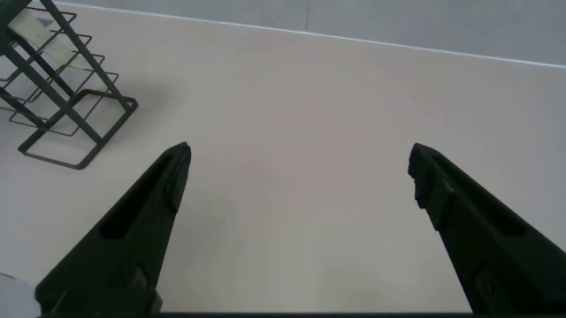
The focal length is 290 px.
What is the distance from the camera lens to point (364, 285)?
31.8cm

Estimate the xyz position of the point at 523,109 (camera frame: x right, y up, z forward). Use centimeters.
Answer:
(38.6, 7.7, 45.6)

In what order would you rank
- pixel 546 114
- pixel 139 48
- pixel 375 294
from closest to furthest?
pixel 375 294 < pixel 546 114 < pixel 139 48

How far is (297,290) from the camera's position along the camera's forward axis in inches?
12.49

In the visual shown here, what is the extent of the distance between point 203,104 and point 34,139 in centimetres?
25.9

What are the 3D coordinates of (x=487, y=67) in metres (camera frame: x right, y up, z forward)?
(0.370, 0.162, 0.512)

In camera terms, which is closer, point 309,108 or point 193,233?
point 193,233

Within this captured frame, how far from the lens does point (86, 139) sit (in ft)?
1.43

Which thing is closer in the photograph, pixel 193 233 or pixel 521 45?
pixel 193 233

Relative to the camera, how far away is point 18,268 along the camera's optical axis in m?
0.34

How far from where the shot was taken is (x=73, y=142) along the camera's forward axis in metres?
0.43

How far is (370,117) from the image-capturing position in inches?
17.94

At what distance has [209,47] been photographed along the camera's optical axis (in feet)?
1.89

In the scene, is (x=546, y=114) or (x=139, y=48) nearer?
(x=546, y=114)

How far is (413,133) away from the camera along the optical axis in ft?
1.43

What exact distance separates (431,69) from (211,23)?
45.3 cm

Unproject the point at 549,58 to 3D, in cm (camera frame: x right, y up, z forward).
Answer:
(47.2, 17.5, 50.3)

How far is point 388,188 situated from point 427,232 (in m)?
0.07

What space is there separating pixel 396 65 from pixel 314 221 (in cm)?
34.0

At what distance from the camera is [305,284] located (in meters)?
0.32

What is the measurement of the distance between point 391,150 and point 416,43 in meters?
0.27

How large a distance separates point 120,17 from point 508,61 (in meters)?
0.79

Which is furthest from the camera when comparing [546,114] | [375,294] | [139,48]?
[139,48]
